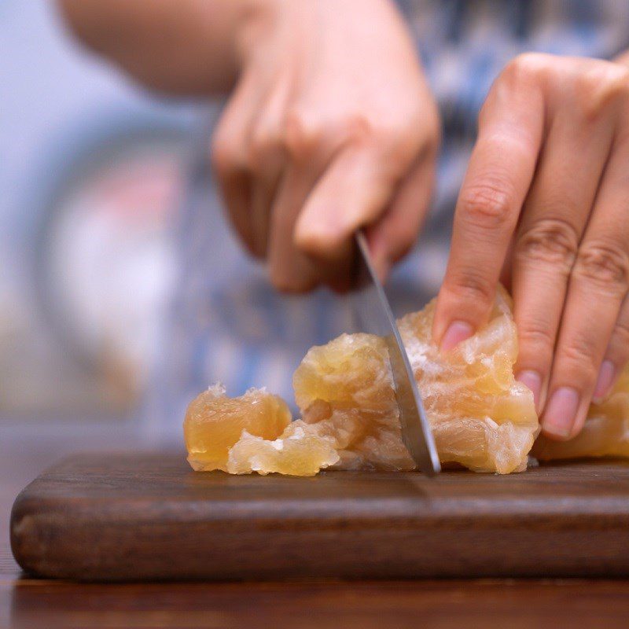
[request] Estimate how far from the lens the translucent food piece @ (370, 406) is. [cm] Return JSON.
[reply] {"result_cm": 39.8}
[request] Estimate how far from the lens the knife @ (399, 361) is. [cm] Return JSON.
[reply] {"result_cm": 37.3}
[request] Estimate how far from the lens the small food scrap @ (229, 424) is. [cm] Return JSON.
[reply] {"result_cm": 38.7}
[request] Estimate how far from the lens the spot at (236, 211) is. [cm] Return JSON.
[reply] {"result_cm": 54.9}
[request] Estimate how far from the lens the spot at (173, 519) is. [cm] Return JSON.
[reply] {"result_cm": 32.6}
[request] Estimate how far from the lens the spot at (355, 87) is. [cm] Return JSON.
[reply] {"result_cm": 50.7}
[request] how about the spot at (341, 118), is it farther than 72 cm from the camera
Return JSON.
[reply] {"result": false}
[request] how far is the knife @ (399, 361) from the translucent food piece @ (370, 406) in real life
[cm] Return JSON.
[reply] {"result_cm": 3.0}
